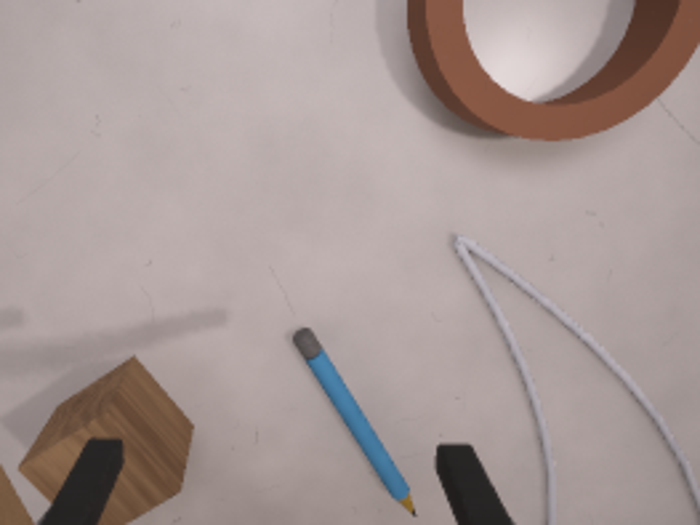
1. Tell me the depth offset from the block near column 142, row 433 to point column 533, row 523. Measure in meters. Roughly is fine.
0.09 m
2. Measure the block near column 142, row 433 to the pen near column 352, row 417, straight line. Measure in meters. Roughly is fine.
0.09 m
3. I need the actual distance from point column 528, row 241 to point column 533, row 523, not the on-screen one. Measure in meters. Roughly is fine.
0.15 m
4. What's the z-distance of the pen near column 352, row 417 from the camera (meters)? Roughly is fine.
0.24 m
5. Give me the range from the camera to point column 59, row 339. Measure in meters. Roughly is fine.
0.22 m
